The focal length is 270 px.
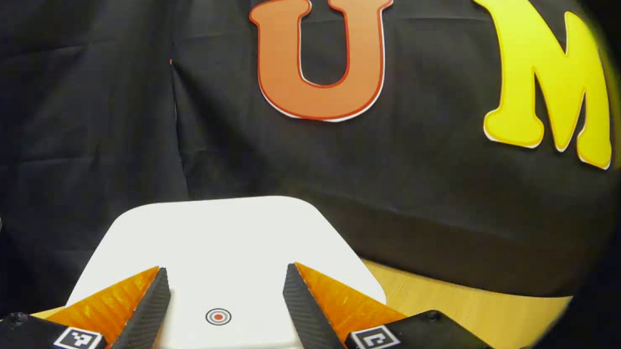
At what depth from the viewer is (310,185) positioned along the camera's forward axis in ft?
1.763

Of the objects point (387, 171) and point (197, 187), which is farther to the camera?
point (197, 187)

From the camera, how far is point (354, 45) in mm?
416

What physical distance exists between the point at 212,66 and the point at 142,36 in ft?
0.756

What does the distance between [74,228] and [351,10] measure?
3.197 ft

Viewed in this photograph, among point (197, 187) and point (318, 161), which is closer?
point (318, 161)

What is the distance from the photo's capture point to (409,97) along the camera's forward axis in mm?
401

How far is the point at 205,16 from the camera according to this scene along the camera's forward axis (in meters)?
0.511

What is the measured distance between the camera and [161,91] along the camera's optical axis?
59.7 centimetres

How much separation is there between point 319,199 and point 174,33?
0.601 m

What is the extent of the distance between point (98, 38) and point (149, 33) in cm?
14.2

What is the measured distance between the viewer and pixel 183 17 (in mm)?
526

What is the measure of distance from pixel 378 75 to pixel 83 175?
77.4 centimetres

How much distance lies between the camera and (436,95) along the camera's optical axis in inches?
14.79

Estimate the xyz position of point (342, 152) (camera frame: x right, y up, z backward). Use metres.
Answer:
(0.060, 0.044, -0.485)

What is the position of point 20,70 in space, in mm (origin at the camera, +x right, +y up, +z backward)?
(-705, 312, -320)

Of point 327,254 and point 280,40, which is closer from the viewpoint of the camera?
point 327,254

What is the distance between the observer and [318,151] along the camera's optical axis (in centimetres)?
50.6

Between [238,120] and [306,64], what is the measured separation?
212 mm

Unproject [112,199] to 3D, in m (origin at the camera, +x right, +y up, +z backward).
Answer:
(-0.560, -0.090, -0.614)

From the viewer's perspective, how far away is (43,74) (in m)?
0.376
